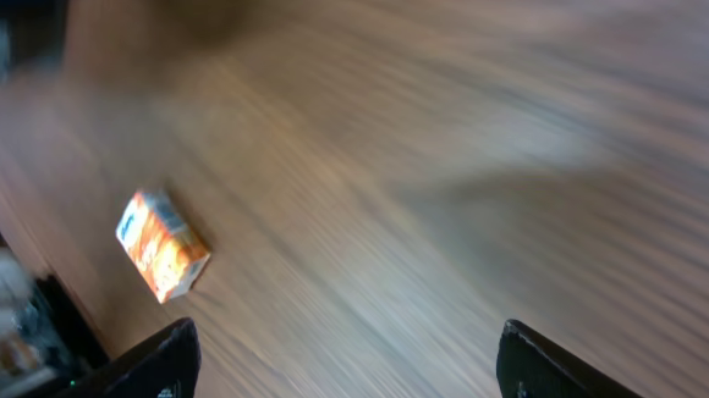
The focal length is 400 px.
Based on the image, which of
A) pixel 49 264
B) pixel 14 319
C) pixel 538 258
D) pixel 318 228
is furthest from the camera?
pixel 49 264

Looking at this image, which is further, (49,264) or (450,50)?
(49,264)

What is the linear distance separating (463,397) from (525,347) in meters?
0.150

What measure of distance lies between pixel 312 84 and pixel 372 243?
9.6 centimetres

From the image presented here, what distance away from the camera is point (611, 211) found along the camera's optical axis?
0.527 feet

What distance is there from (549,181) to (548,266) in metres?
0.038

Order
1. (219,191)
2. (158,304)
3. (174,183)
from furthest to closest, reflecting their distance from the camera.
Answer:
(158,304)
(174,183)
(219,191)

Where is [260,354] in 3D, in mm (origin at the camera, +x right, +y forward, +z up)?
(-69, 291, -115)

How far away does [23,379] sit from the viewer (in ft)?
1.236

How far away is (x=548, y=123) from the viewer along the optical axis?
0.167 metres

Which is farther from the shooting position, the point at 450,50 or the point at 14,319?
the point at 14,319

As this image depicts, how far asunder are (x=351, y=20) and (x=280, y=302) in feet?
0.600

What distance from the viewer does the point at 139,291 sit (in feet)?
1.208

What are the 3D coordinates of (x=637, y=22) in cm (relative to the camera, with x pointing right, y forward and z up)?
(10.4, 14.6, 6.5)

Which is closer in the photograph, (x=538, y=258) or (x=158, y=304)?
(x=538, y=258)

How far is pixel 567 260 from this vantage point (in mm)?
172

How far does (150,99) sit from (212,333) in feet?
0.636

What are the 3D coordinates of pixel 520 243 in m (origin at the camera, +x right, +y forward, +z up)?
(0.075, 0.181, -0.020)

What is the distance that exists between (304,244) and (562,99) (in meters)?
0.161

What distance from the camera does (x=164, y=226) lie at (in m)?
0.293

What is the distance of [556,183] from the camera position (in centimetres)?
16.9

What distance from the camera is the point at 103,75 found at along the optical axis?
1.105 ft

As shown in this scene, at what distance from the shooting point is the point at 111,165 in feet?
1.166
